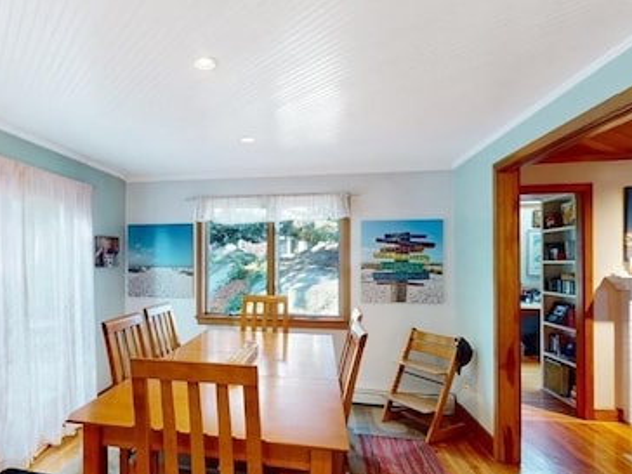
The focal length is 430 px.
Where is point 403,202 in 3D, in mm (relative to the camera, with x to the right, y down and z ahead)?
(785, -325, 4460)

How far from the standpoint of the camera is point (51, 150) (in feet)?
10.2

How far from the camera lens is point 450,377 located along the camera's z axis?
12.0 ft

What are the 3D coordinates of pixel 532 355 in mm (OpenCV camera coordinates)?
(3068, 1772, 7095)

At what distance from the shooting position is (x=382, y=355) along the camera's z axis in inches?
172

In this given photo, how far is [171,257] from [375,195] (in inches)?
86.8

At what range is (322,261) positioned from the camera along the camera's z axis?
4532mm

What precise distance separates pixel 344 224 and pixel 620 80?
257 centimetres

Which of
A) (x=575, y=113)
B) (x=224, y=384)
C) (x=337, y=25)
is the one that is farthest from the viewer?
(x=575, y=113)

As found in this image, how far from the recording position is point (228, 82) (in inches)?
85.3

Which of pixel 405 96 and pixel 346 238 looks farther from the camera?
pixel 346 238

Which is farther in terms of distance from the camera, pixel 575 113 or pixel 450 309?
pixel 450 309

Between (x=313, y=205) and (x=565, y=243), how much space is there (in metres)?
2.66

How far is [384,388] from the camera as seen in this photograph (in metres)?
4.37

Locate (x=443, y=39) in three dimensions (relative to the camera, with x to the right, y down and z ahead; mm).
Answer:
(482, -794, 1925)

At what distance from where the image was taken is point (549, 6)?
1.75 m

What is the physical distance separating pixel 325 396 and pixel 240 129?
6.08 feet

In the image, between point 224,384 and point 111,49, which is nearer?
point 224,384

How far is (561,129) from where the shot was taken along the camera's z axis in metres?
2.62

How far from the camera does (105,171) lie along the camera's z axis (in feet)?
13.1

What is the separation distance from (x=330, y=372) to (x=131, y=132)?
82.5 inches

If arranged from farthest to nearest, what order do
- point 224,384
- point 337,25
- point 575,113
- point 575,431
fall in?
point 575,431
point 575,113
point 337,25
point 224,384

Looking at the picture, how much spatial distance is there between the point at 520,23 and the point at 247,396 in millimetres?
1704
